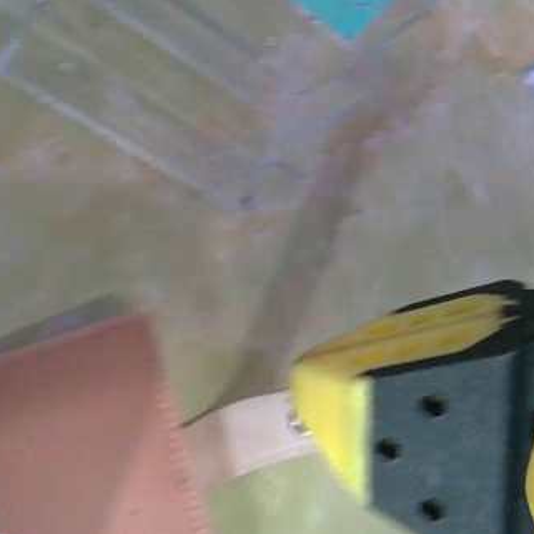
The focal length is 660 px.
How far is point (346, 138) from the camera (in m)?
0.279
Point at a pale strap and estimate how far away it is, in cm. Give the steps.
Position in the image: (247, 440)
Opposite edges: (237, 403), (257, 469)
Size in the image = √((257 - 237)² + (469 - 403)²) = 69 px
Actual size ≈ 2.2 cm
Distance from the camera = focal length × actual size / size in the image = 660 × 2.2 / 69 = 21.0 cm
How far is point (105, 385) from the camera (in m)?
0.189
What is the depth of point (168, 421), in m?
0.197
